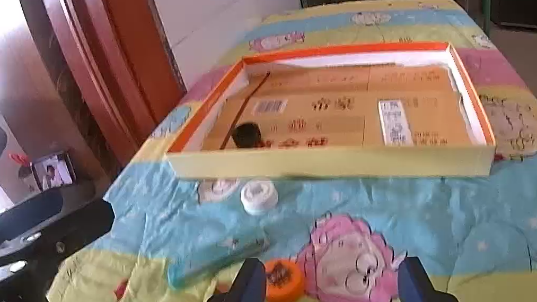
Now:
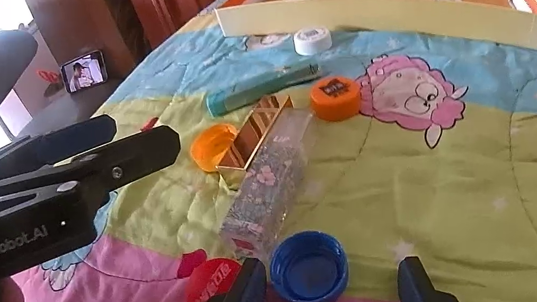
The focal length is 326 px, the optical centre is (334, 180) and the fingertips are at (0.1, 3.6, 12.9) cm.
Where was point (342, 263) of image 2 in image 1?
out of view
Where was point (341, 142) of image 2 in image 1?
out of view
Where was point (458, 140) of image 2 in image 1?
out of view
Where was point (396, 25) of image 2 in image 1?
[340, 170]
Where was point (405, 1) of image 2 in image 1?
[347, 150]
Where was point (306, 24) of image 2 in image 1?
[252, 173]
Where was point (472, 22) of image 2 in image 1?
[416, 162]
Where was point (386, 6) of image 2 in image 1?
[328, 156]
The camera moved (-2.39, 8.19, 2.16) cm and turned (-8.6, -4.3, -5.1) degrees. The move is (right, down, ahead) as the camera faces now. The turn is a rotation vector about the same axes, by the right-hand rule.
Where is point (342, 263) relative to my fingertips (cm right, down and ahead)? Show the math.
Match in image 1: out of view, so can't triangulate
Depth ≈ 12.0 cm
Right of the camera = (x − centre x) × depth ÷ focal length = (342 − 334) × 12.0 ÷ 326 = 0.3 cm
Down from the camera = (y − centre y) × depth ÷ focal length = (263 − 180) × 12.0 ÷ 326 = 3.1 cm
From the fingertips = (right, down, depth) − fingertips = (0.3, 3.1, 12.0) − (0.1, 3.6, 12.9) = (0.2, -0.5, -0.9) cm
Between the fingers? yes
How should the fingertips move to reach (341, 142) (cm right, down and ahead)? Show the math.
Match in image 1: out of view, so can't triangulate
Depth ≈ 17.7 cm
Right of the camera = (x − centre x) × depth ÷ focal length = (341 − 334) × 17.7 ÷ 326 = 0.4 cm
Down from the camera = (y − centre y) × depth ÷ focal length = (142 − 180) × 17.7 ÷ 326 = -2.1 cm
From the fingertips = (right, down, depth) − fingertips = (0.4, -2.1, 17.7) − (0.1, 3.6, 12.9) = (0.3, -5.7, 4.8) cm
Between the fingers? no
